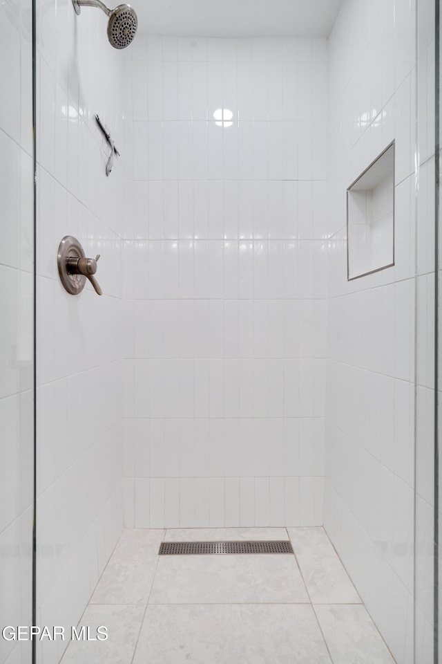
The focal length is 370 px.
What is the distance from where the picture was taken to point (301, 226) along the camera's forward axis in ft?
6.26

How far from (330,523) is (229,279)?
1.29 meters

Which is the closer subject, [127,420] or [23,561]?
[23,561]

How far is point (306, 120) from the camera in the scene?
1900mm

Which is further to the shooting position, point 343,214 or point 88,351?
point 343,214

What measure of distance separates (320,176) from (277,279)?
0.57 m

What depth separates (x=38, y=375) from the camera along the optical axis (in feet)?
3.33

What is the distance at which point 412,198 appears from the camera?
109 centimetres

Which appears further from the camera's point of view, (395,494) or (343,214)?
(343,214)

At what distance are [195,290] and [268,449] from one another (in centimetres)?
90

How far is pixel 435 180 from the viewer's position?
57cm

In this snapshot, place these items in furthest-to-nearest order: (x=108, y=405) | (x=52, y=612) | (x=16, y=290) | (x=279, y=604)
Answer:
(x=108, y=405) → (x=279, y=604) → (x=52, y=612) → (x=16, y=290)

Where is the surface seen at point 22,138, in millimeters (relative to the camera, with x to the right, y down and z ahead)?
(-319, -310, 596)

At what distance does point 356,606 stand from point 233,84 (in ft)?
7.70

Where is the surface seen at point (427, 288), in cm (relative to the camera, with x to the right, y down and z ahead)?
(33, -7, 60)

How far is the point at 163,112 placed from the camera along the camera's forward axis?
188 cm

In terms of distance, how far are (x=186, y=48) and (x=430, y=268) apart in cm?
191

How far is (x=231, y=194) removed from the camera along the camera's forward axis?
6.20ft

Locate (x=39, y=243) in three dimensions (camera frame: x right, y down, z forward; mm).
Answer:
(-494, -242, 1011)

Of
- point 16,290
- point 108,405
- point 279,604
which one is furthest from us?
point 108,405

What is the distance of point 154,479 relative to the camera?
188 centimetres

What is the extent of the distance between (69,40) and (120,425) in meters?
1.56

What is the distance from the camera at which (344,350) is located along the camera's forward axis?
167 centimetres
